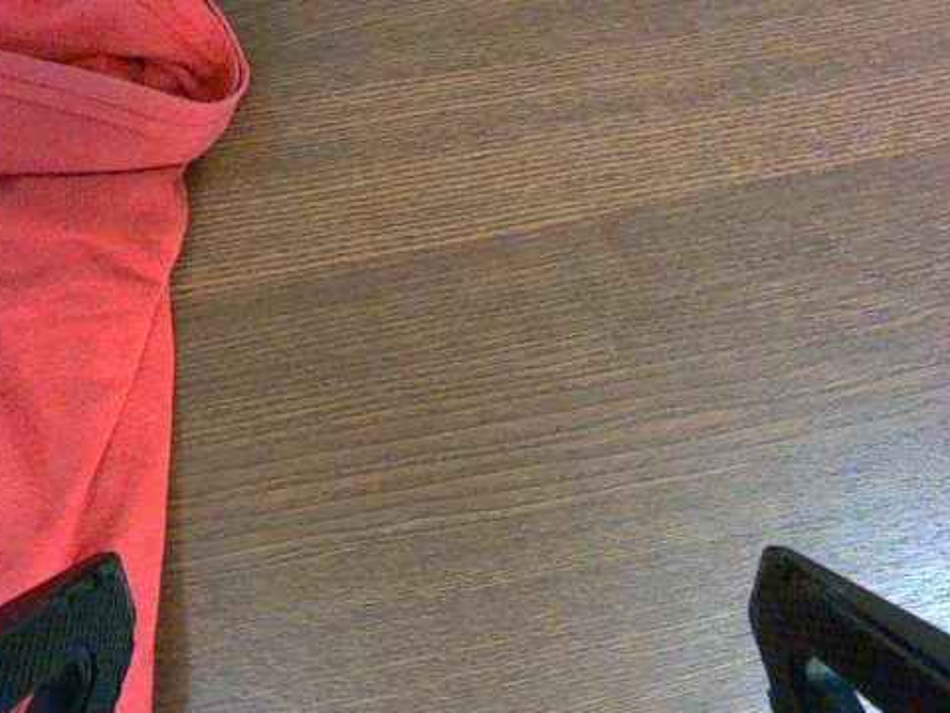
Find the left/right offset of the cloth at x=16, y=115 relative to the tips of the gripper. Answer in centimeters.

Left 14.5 centimeters

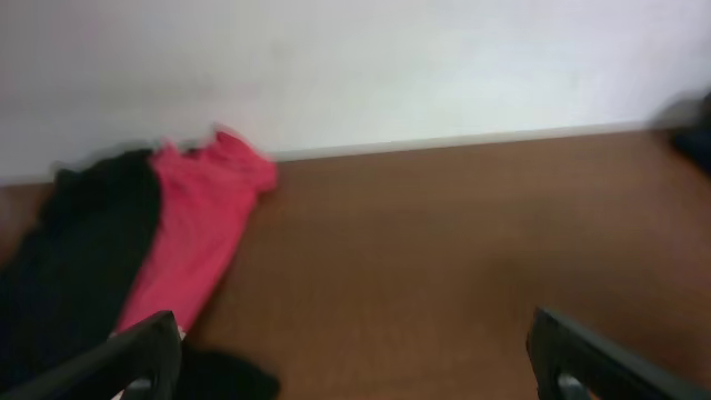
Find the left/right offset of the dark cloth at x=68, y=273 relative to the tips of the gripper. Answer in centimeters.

Left 31.6 centimeters

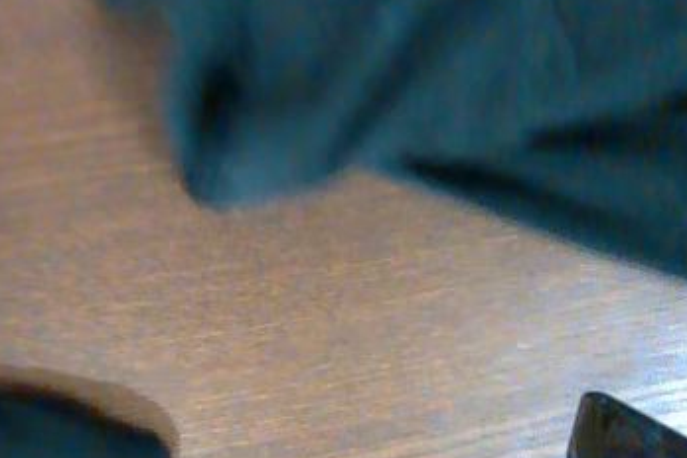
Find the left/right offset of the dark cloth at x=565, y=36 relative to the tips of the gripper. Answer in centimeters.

Right 13.1 centimeters

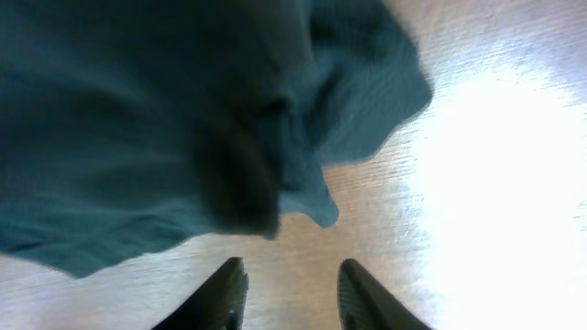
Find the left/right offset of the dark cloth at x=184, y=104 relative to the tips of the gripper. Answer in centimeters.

Left 4.9 centimeters

